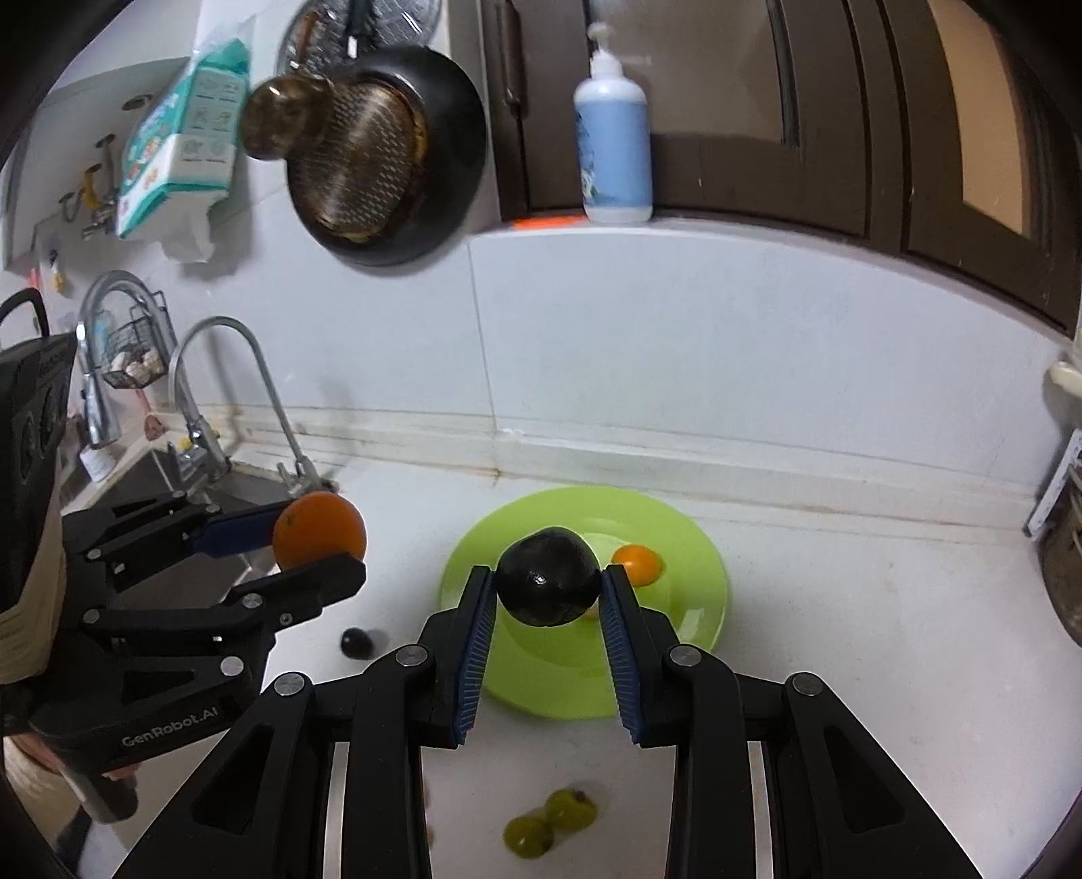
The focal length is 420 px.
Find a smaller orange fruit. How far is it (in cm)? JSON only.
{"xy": [644, 566], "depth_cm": 29.9}
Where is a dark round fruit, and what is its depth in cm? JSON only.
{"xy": [546, 575], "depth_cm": 10.8}
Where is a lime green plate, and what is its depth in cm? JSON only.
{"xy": [550, 673], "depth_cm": 25.5}
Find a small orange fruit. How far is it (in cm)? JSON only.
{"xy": [317, 526], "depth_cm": 13.9}
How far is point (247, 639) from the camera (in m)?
0.089
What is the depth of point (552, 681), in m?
0.247
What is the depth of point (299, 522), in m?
0.136
